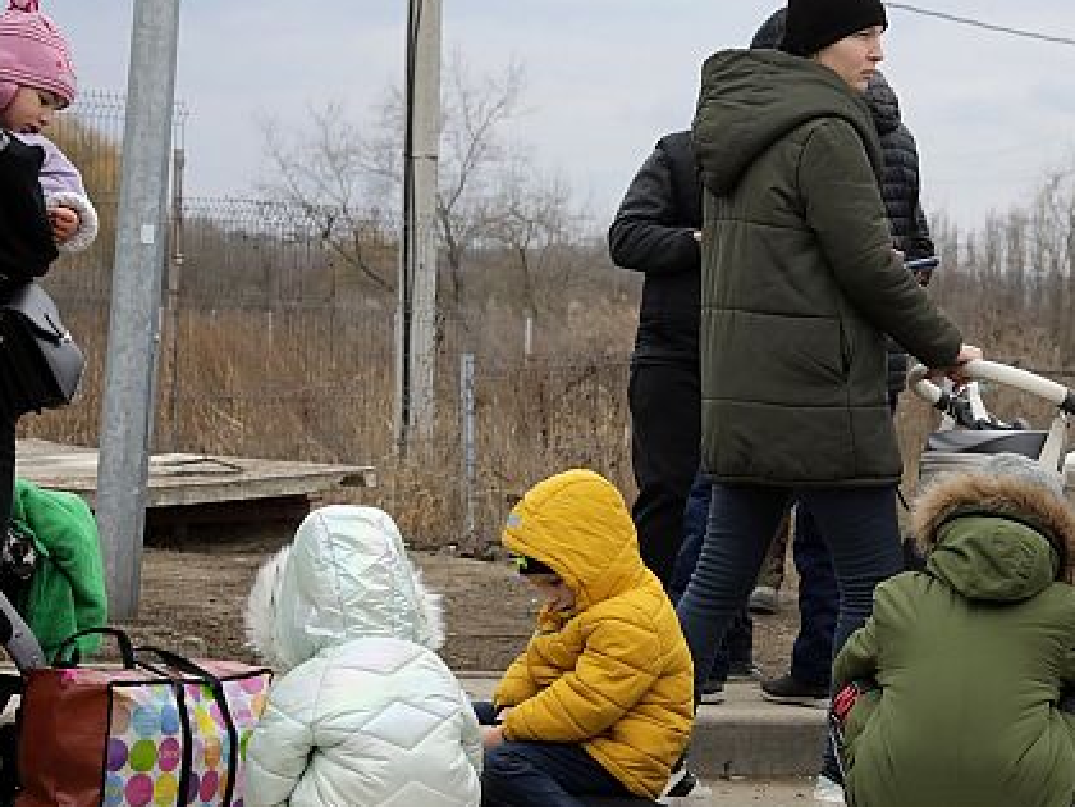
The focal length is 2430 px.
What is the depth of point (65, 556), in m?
5.414
